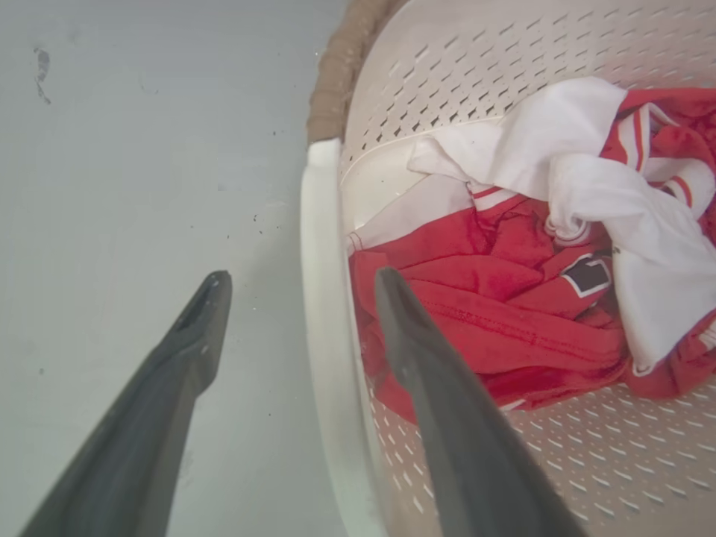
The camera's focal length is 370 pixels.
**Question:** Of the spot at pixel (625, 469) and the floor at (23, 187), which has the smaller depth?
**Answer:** spot at pixel (625, 469)

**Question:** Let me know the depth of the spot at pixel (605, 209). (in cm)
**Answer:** 20.9

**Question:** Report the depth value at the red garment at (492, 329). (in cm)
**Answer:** 22.5

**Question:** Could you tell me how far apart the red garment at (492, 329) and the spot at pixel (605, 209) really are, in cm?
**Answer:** 8.8

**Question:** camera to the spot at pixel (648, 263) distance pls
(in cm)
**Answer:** 21.7

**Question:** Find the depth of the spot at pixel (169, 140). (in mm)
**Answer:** 253

